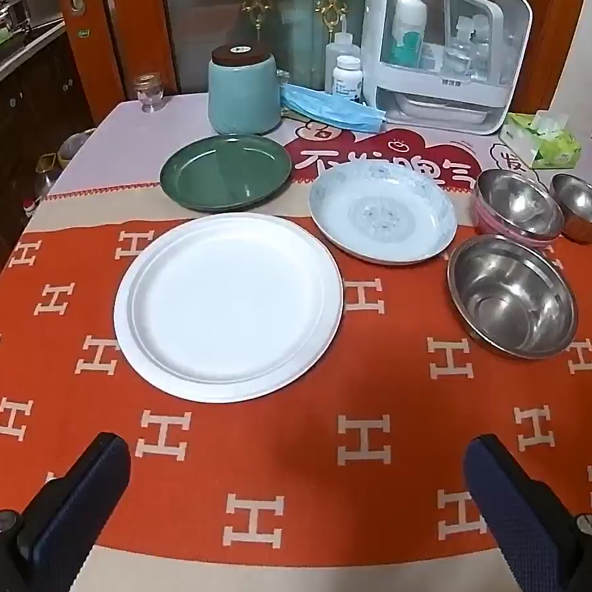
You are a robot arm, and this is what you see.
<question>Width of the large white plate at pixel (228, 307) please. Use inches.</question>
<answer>9.0 in</answer>
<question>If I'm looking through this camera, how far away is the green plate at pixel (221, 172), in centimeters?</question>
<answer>51.6 cm</answer>
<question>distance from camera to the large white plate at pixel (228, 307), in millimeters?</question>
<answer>398 mm</answer>
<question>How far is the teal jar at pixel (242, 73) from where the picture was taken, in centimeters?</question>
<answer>48.3 cm</answer>
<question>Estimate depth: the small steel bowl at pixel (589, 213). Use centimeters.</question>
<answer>44.9 cm</answer>
